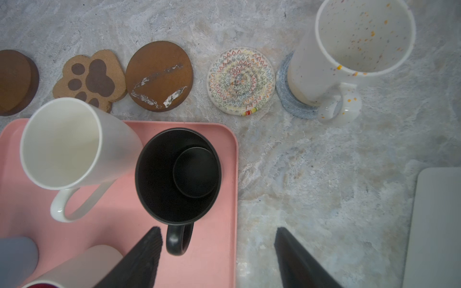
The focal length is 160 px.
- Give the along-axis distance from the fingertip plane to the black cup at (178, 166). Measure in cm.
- approx. 13.8 centimeters
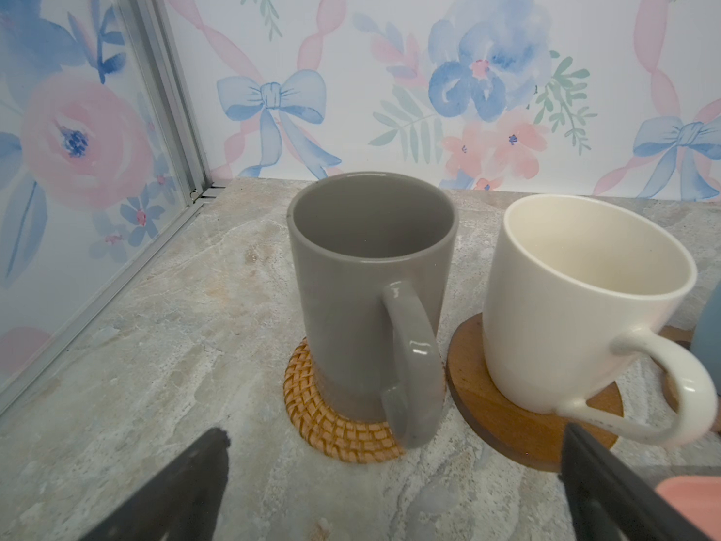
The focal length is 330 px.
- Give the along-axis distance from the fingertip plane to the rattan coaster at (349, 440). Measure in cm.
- approx. 5.6 centimeters
